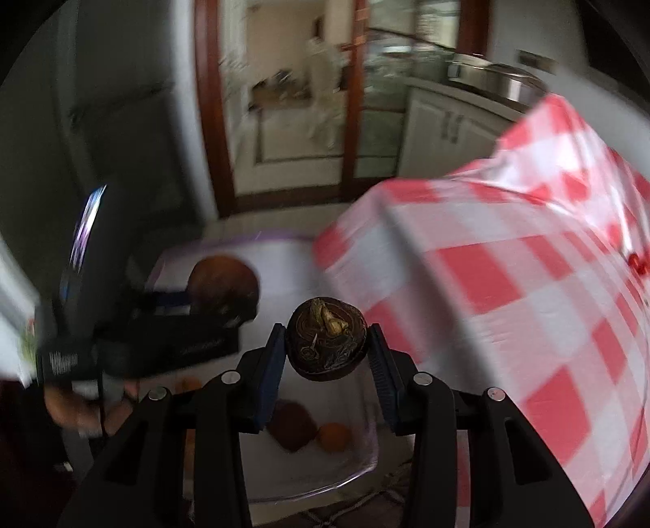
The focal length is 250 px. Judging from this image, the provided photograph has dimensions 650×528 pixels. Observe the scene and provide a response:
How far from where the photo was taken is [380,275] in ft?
0.619

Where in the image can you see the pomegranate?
(224,284)

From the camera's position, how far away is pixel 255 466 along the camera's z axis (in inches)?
8.90

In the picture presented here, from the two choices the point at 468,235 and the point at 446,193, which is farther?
the point at 446,193

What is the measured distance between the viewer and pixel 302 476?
0.732 ft

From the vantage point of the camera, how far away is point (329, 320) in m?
0.109

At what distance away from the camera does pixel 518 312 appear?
0.125 m

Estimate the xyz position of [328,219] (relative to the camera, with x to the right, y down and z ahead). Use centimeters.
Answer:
(1.0, -28.3, 138.6)

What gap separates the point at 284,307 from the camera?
0.398m

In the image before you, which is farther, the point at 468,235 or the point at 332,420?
the point at 332,420

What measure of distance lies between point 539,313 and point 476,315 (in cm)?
6.0

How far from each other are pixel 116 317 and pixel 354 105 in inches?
56.08

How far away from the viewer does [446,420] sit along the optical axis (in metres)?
0.055

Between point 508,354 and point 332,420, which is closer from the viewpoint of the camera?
point 508,354

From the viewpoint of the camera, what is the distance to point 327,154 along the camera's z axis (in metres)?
2.074

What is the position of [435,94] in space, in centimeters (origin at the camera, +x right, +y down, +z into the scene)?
(47.5, -76.7, 81.5)

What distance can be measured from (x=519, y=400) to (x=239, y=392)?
13.2 centimetres

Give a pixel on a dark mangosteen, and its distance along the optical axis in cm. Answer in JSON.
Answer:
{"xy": [325, 343], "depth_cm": 10.5}

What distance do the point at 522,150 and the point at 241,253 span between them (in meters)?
0.424
